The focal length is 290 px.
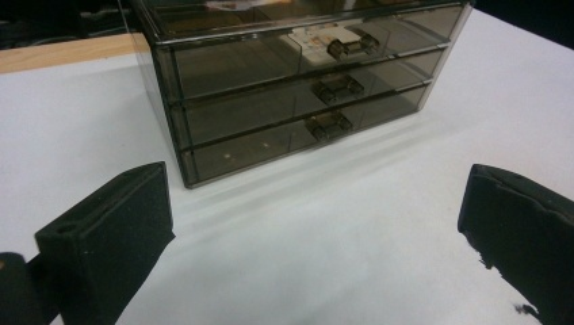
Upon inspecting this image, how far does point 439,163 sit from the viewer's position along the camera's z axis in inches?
9.66

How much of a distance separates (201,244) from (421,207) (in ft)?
0.506

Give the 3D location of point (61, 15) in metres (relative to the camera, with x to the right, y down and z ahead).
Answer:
(-1.035, -0.676, 1.339)

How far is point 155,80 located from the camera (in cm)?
15.2

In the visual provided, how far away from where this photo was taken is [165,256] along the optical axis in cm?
17.0

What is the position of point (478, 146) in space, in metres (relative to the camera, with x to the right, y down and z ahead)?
(0.174, -0.014, 0.265)

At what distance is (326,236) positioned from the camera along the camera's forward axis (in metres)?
0.189

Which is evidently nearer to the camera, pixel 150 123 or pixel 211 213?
pixel 211 213

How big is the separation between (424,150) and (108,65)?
32.1cm

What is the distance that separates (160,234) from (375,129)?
0.739 feet

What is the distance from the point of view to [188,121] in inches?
6.55

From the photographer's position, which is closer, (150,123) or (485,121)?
(150,123)

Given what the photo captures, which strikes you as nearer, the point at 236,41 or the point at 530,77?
the point at 236,41

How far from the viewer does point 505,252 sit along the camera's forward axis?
0.072 m

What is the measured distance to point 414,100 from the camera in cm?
27.6

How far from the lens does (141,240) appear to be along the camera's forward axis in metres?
0.074

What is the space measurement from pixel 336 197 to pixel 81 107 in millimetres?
230

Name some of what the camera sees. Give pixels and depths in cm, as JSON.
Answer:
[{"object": "drawer box", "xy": [298, 102], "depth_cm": 20.1}, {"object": "drawer handle", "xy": [328, 125], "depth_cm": 23.3}]
